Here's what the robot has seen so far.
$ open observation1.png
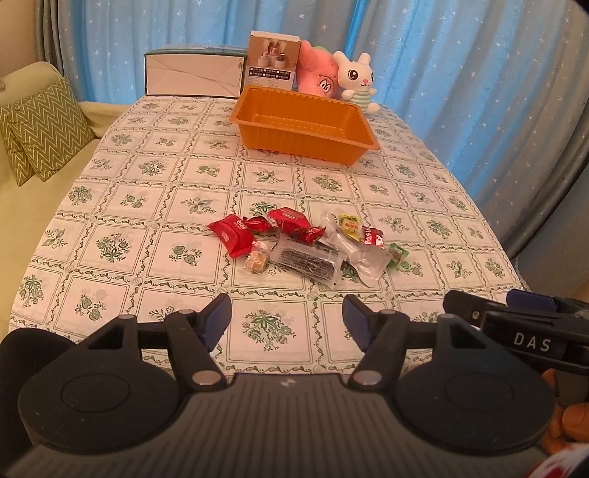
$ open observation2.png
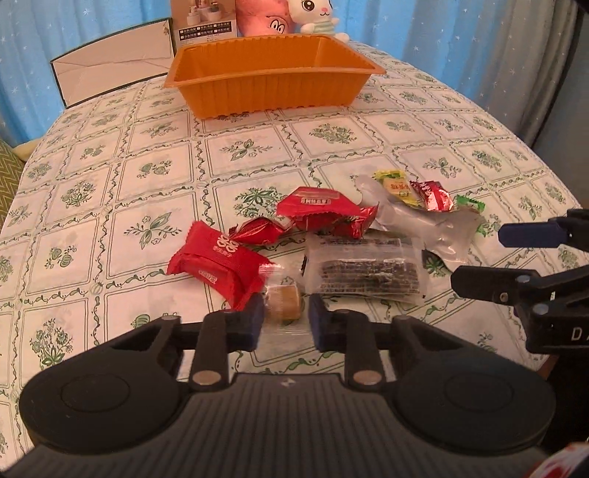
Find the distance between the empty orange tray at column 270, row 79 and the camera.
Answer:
27.6 cm, roughly.
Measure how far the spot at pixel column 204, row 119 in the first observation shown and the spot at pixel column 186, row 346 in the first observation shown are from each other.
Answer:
Just about 58.0 cm.
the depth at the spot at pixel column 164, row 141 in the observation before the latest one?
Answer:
Maybe 47.9 cm.
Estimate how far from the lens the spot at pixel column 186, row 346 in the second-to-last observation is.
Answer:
The spot at pixel column 186, row 346 in the second-to-last observation sits about 7.3 cm away.
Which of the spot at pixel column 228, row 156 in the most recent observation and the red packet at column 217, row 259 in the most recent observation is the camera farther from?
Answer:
The spot at pixel column 228, row 156 in the most recent observation, it's more distant.
